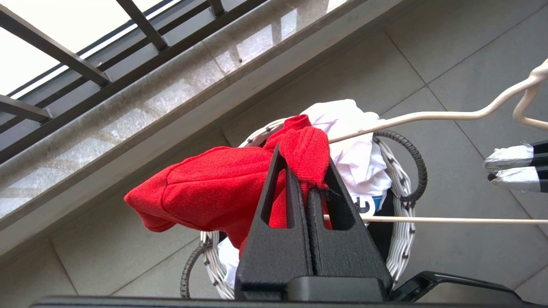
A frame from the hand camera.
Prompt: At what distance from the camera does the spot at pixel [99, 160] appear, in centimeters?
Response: about 57.4 centimeters

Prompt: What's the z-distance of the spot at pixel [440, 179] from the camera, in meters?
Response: about 0.814 meters

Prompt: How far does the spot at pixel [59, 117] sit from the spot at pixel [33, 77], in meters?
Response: about 0.079 meters

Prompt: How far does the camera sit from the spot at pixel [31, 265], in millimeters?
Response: about 819 millimeters

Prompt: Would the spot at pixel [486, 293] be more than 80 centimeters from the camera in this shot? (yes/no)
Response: no

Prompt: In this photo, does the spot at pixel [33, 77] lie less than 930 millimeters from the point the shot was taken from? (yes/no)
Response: yes

